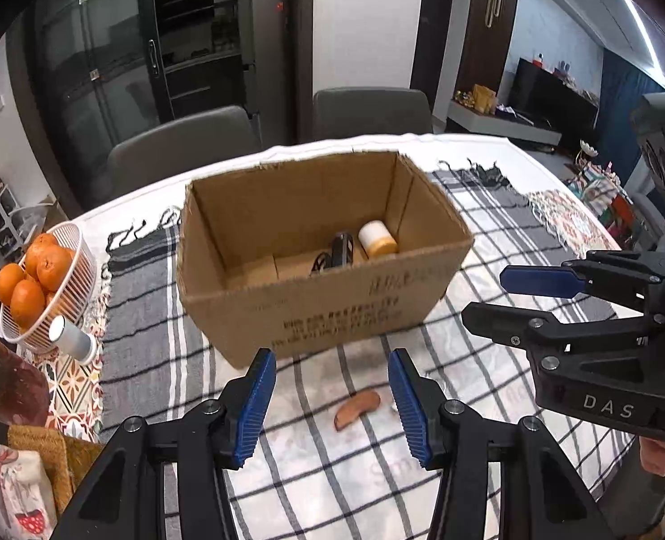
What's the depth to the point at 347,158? 27.9 centimetres.
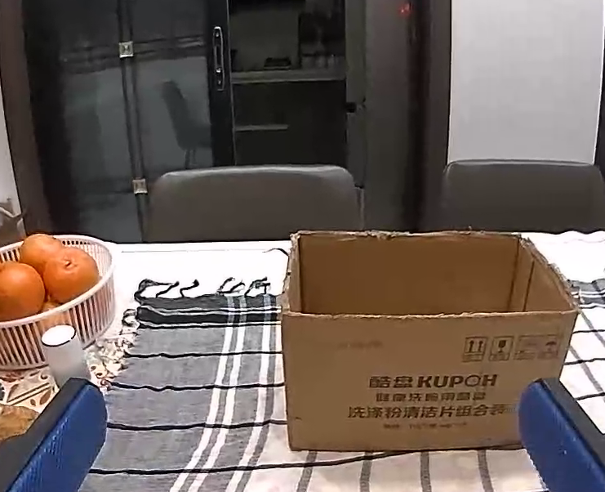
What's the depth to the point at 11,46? 148.4 centimetres.
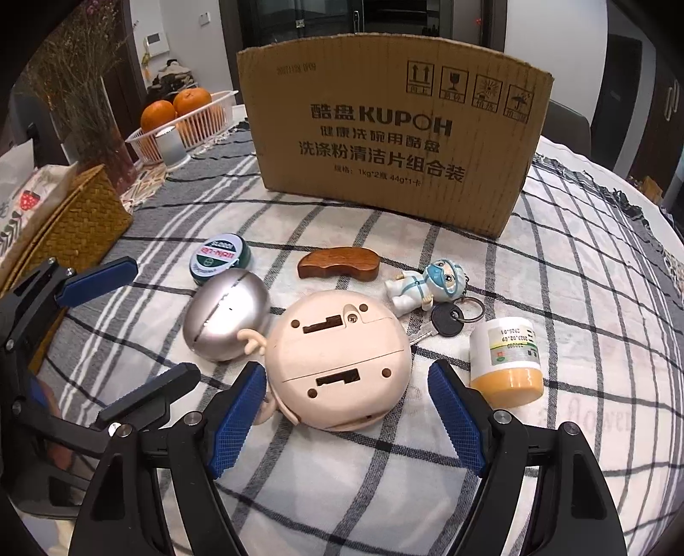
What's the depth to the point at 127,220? 24.1 centimetres.
